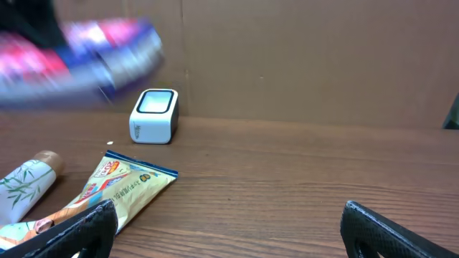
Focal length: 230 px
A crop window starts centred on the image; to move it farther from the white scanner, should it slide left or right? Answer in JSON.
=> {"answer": "right"}
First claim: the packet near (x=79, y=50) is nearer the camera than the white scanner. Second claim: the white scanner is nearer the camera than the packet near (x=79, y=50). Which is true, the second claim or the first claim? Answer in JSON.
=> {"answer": "the first claim"}
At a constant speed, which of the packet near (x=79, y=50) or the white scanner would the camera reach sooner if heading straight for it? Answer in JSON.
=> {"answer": "the packet"}
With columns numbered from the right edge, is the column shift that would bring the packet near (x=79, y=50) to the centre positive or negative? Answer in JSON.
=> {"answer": "negative"}
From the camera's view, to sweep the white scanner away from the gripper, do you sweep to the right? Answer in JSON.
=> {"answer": "no"}
